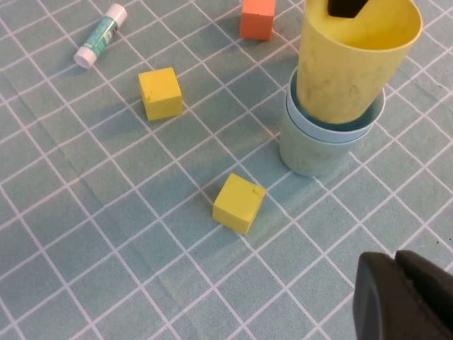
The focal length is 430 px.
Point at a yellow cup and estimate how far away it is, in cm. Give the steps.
Pixel: (350, 57)
Opposite edges: (299, 61), (401, 61)
Apparent span = 401 − 299 = 102 px
True span ≈ 6.7 cm
Distance from the camera = focal length × true span ÷ apparent span = 430 × 6.7 ÷ 102 = 28.2 cm
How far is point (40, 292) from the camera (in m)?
0.365
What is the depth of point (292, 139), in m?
0.374
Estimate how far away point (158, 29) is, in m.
0.497
